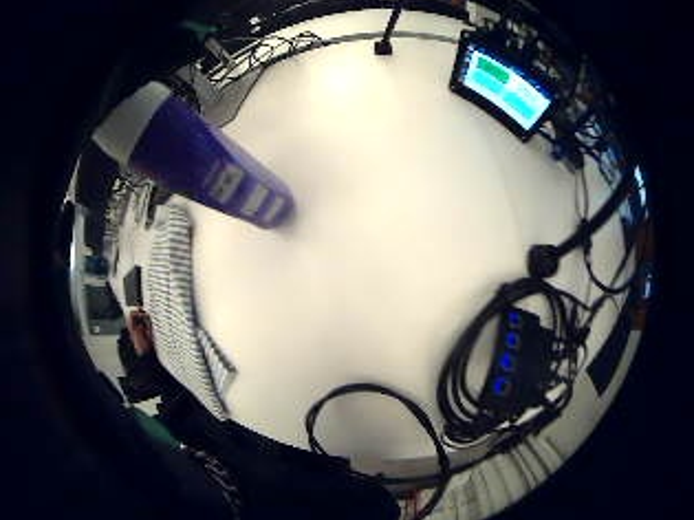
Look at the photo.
What's the depth to the spot at pixel (239, 128)?
0.201 m
What's the depth to the spot at pixel (417, 294)?
0.132 m
What's the depth to the spot at pixel (333, 265)?
0.149 m
What's the depth to the spot at pixel (419, 153)?
0.136 m
What's the depth to the spot at pixel (347, 146)?
0.154 m
What's the depth to the spot at pixel (461, 188)?
0.127 m
